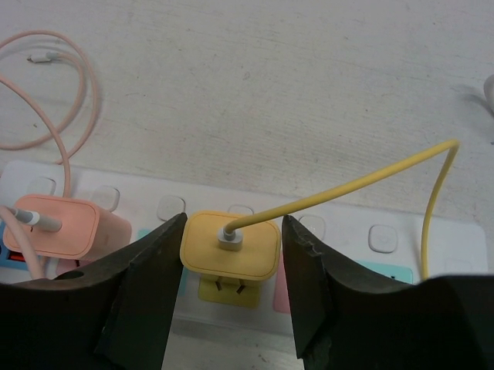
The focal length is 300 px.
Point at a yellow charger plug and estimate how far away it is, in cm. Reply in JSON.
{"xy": [234, 266], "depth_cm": 12.7}
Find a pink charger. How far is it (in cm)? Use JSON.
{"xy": [91, 233], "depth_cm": 13.6}
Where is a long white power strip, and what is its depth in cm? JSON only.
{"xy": [378, 238], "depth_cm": 17.3}
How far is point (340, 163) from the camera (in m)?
0.220
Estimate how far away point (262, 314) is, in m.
0.161
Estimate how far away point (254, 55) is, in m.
0.250
